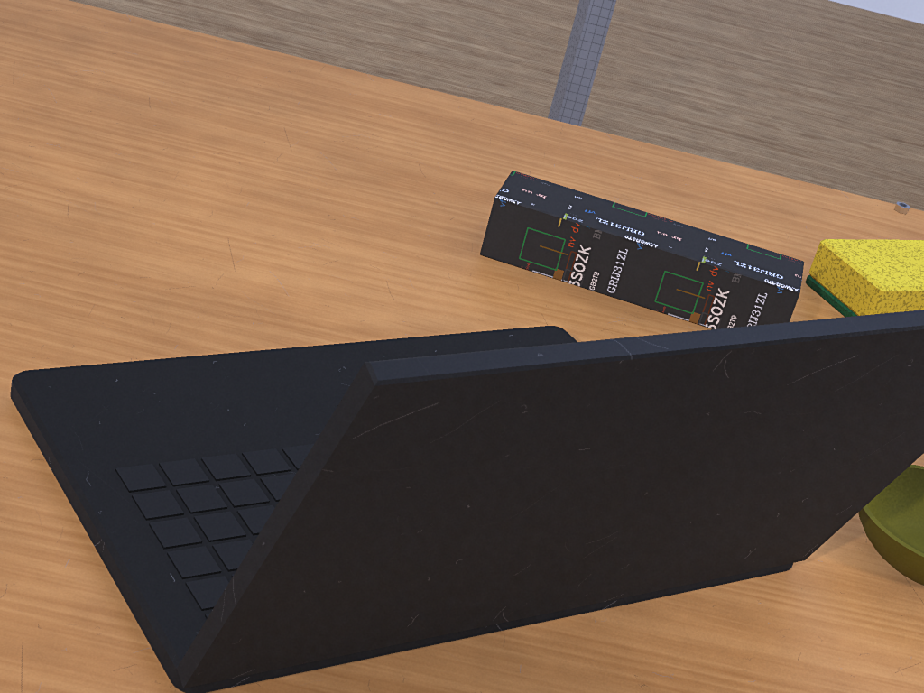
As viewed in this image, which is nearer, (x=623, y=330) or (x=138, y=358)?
(x=138, y=358)

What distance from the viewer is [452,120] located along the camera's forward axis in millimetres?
1134

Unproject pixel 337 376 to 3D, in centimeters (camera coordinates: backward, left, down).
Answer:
(-76.4, 6.0, 1.4)

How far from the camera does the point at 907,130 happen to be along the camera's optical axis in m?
4.225

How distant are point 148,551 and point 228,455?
78 millimetres

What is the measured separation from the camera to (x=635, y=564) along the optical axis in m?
0.639

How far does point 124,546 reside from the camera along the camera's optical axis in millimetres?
616

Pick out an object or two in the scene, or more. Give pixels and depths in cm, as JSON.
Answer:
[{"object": "laptop", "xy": [465, 478], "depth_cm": 50.6}]

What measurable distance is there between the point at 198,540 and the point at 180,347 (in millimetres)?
171

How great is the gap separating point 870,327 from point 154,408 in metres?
0.321

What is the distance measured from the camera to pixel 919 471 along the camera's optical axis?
2.574ft

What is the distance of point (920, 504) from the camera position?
2.576 ft

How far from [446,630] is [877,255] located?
499 mm

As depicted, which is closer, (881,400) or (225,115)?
(881,400)

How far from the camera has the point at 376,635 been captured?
593 mm

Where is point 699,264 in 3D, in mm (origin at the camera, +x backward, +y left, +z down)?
(-917, -136, -47)

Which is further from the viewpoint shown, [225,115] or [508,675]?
[225,115]

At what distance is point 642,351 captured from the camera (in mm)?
483
